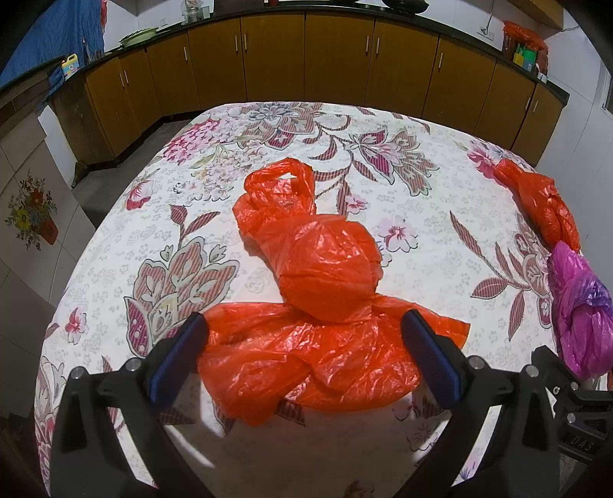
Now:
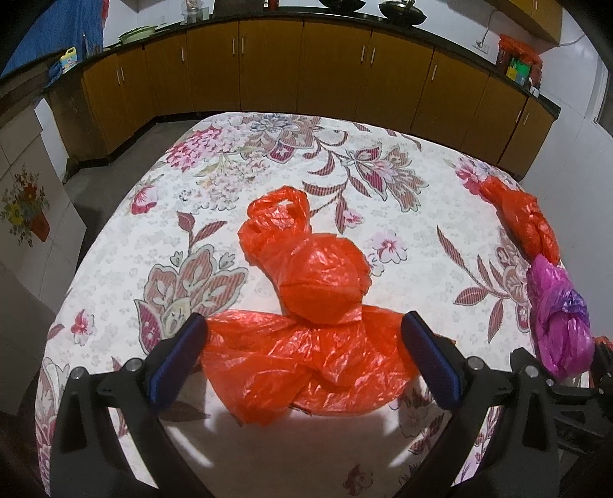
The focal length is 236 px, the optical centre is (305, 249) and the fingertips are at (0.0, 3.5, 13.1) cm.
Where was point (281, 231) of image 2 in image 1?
[282, 210]
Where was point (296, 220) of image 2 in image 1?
[300, 197]
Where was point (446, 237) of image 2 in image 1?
[461, 223]
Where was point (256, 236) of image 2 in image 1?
[254, 213]
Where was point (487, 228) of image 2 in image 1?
[504, 214]
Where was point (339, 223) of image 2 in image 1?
[341, 209]
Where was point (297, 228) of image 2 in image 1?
[300, 206]
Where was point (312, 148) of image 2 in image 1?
[313, 133]
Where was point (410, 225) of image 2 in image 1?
[420, 210]
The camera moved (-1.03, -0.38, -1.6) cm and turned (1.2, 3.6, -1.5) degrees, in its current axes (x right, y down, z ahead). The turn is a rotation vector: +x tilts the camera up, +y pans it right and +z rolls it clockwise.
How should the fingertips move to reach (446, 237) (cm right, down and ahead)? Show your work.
In image 1: (461, 223)
Lens distortion: too large to triangulate
Depth: about 17.6 cm
Right of the camera: about 12.2 cm
Down from the camera: about -1.1 cm
From the fingertips = (right, down, depth) - fingertips = (12.2, -1.1, 17.6) - (0.0, 3.5, 13.1) = (12.2, -4.6, 4.5) cm
Is that point where the fingertips would close? no
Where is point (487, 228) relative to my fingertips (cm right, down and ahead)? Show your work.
In image 1: (504, 214)
Lens distortion: too large to triangulate
Depth: about 18.9 cm
Right of the camera: about 18.9 cm
Down from the camera: about -2.2 cm
From the fingertips = (right, down, depth) - fingertips = (18.9, -2.2, 18.9) - (0.0, 3.5, 13.1) = (18.9, -5.7, 5.8) cm
Is that point where the fingertips would close? no
